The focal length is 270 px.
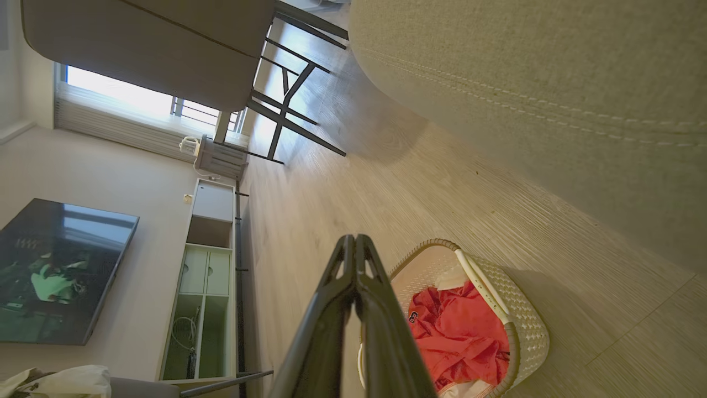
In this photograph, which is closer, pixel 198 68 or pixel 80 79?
pixel 198 68

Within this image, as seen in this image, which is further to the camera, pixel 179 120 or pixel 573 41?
pixel 179 120

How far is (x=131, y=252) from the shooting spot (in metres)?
2.102

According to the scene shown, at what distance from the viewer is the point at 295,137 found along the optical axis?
70.27 inches

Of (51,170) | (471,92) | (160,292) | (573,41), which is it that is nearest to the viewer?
(573,41)

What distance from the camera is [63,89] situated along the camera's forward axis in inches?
107.68

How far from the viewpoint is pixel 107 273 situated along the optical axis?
184.1 centimetres

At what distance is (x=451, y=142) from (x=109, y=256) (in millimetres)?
2474

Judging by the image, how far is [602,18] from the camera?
12.4 cm

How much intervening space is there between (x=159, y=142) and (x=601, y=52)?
3.774 m

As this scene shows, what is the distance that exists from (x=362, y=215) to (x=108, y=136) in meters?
3.504

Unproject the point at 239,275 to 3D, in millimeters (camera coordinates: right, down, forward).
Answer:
(-955, 671, 2283)

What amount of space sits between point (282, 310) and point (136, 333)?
1.127 metres

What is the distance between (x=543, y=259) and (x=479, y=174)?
19.9 centimetres

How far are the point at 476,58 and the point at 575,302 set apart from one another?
37.6 centimetres

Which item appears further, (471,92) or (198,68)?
(198,68)

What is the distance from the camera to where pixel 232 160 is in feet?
9.650

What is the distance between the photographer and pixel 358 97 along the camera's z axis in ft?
3.619

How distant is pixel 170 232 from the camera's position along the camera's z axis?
2375mm

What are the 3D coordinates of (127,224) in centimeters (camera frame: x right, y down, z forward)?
(-187.4, 23.9, 222.2)

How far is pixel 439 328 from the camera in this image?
0.472 meters

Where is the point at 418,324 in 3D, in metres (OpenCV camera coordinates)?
(0.122, 0.238, 0.499)

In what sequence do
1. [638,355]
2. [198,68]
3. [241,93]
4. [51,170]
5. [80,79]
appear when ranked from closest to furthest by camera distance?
[638,355] → [198,68] → [241,93] → [51,170] → [80,79]
